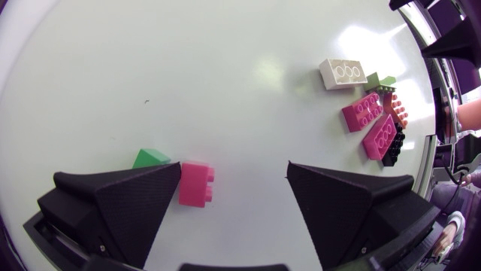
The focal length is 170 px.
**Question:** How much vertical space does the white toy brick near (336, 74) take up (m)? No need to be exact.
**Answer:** 0.02 m.

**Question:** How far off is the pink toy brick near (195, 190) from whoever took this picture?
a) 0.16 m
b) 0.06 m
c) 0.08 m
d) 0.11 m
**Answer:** d

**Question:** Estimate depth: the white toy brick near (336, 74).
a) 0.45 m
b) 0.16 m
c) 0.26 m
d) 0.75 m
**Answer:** b

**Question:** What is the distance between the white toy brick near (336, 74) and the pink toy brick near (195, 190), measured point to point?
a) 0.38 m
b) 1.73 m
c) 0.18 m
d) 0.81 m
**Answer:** c

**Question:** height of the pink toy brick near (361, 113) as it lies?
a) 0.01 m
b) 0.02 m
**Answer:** b

